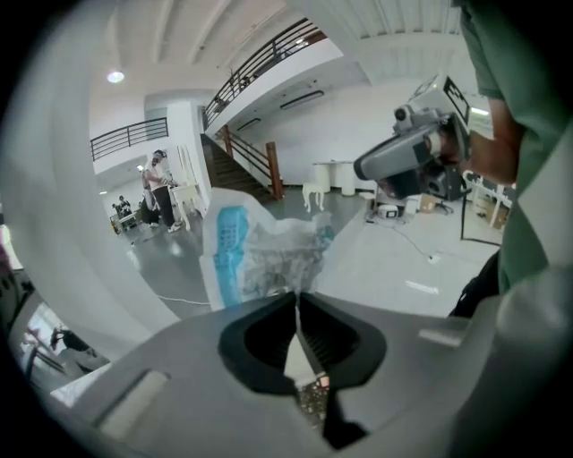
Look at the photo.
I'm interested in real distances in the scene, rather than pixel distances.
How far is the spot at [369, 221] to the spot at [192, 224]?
3.74 m

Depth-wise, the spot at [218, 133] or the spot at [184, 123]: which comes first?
the spot at [184, 123]

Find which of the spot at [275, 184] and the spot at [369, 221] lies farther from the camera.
the spot at [275, 184]

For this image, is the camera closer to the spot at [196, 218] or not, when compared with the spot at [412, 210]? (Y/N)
N

